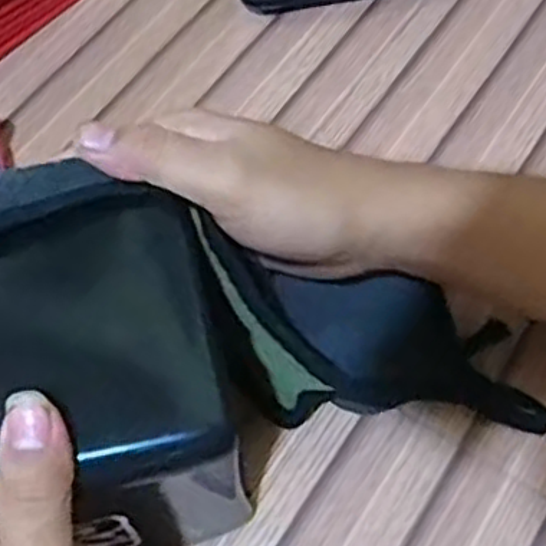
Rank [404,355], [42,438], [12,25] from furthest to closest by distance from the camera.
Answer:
[12,25] > [404,355] > [42,438]

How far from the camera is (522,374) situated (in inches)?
15.64

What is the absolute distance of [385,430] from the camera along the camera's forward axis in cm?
39.4

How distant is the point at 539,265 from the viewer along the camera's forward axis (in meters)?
0.347

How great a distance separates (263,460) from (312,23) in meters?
0.259

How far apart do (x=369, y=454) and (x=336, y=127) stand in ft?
0.589

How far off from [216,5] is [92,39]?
0.077 meters

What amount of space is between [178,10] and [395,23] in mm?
131

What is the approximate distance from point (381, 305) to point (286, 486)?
0.287ft

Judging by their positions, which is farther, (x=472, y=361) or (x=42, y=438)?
(x=472, y=361)

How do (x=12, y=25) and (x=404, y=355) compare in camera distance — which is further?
(x=12, y=25)

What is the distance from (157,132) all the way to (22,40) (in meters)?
0.248

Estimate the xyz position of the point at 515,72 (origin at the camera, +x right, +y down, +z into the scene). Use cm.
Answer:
(13.7, -11.3, 48.6)

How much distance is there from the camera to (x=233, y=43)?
50.5cm

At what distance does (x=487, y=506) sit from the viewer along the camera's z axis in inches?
14.74

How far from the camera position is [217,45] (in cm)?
50.6

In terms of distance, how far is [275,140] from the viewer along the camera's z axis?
0.332 m

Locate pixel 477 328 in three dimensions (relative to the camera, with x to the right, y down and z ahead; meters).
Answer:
(0.094, 0.024, 0.407)

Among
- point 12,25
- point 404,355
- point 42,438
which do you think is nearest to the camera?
point 42,438

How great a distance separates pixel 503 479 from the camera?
0.379 m

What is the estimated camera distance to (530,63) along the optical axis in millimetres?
488

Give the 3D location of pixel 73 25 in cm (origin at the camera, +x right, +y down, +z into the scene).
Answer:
(-12.2, -15.2, 52.4)

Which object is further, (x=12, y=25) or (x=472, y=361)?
(x=12, y=25)
